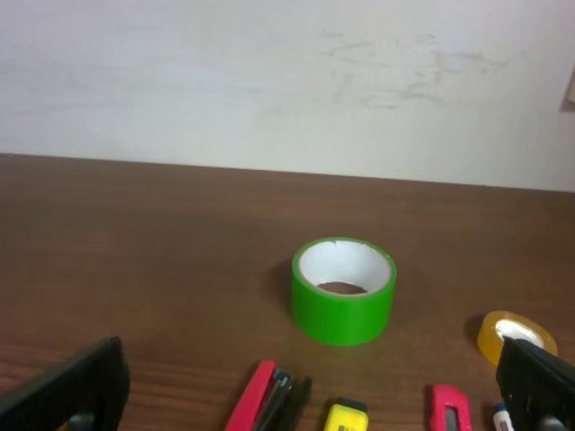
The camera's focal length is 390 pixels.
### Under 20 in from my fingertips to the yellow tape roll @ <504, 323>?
Yes.

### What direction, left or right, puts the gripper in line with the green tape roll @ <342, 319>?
Right.

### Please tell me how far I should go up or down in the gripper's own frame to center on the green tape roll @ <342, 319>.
5.1 in down.

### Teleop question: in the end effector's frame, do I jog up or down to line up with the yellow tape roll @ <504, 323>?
Down.

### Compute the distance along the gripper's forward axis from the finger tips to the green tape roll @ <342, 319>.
6.7 in.

